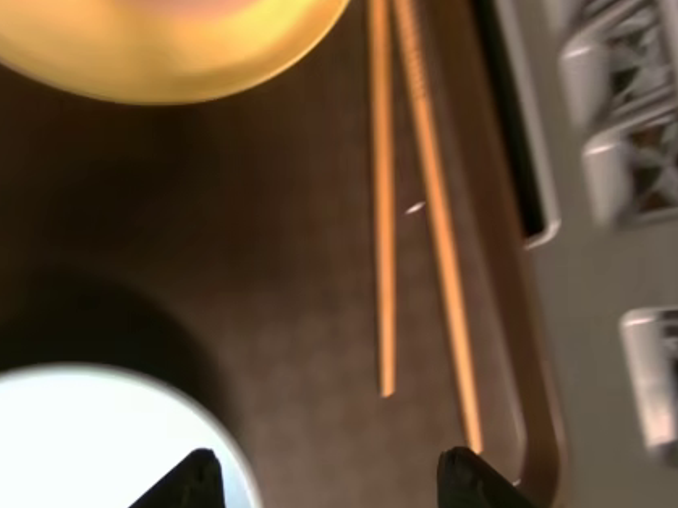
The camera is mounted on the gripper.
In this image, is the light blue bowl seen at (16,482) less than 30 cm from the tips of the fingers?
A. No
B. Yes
B
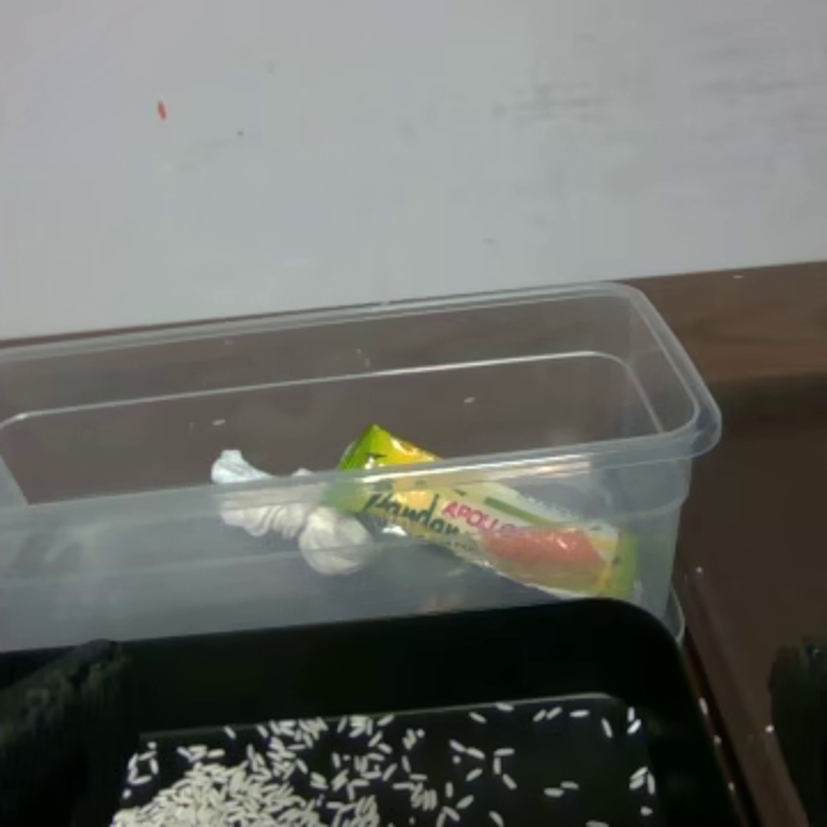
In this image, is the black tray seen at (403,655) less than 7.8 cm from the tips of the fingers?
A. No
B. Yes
A
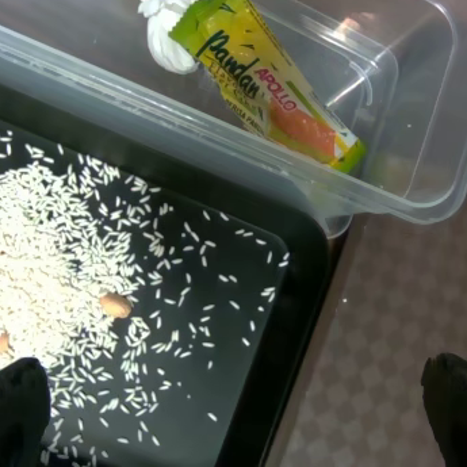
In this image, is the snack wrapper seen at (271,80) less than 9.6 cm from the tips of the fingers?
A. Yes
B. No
B
